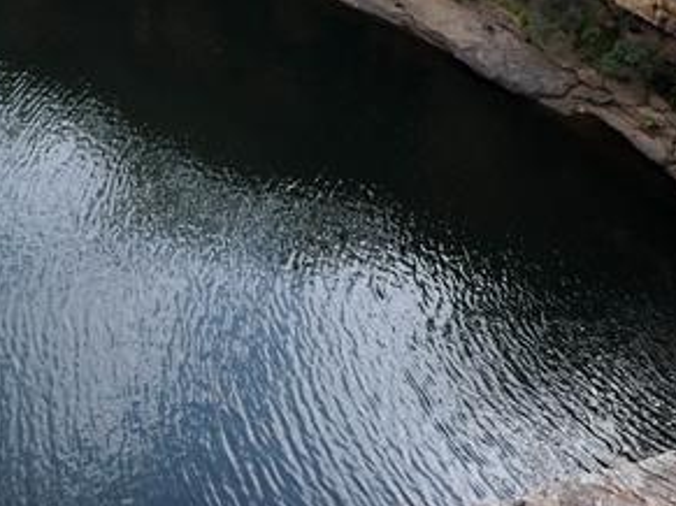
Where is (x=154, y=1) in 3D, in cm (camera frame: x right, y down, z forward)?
(-594, -821, 3811)

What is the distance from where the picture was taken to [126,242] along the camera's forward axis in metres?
25.5

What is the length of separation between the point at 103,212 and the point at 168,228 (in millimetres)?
1534

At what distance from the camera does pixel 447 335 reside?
24.3m

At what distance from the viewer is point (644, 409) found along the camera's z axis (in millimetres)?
22917

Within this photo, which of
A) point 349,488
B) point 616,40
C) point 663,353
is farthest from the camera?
point 616,40

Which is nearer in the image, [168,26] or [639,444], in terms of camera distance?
[639,444]

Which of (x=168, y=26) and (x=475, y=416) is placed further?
(x=168, y=26)

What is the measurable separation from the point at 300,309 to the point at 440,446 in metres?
4.34

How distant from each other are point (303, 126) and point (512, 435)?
12423mm

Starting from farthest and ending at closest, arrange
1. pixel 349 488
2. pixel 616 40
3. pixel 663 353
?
pixel 616 40, pixel 663 353, pixel 349 488

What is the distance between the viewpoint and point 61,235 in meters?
25.3

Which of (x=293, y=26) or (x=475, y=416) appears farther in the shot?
(x=293, y=26)

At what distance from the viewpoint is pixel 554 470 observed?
21.5 m

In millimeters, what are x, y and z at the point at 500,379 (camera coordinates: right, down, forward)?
(3039, 2386, 23340)

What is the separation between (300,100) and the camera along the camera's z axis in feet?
109

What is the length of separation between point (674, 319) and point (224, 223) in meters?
9.69

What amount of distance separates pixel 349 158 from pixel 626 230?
6852mm

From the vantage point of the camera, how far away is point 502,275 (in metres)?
26.5

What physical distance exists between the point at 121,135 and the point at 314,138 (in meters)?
5.08

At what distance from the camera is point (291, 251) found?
2619 cm

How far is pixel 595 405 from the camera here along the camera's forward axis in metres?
23.0

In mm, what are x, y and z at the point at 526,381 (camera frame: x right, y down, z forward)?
(3512, 2424, 23356)
